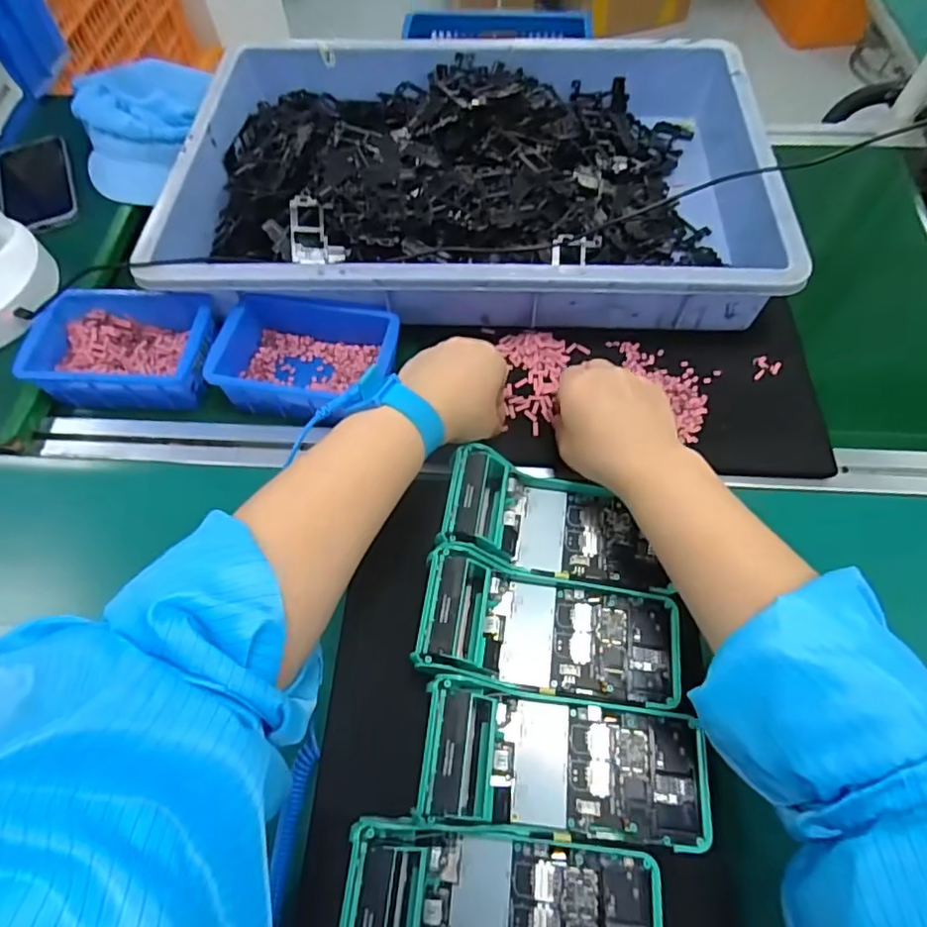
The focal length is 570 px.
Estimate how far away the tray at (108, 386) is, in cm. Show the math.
Edges: (18, 348), (208, 350)
Real size ≈ 17.0 cm
Size in the image = √((208 - 18)² + (350 - 348)²) = 190 px
Distance = focal length × real size / size in the image = 570 × 17.0 / 190 = 51.0 cm
